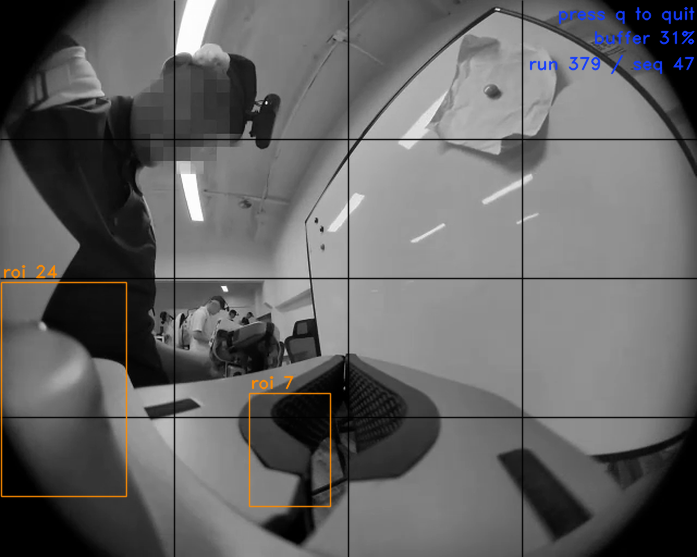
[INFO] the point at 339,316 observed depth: 602 mm
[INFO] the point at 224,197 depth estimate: 1982 mm
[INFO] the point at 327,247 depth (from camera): 672 mm
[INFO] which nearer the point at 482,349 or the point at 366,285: the point at 482,349
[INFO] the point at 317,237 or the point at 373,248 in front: the point at 373,248
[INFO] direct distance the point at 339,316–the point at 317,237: 386 mm
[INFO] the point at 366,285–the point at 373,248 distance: 106 mm
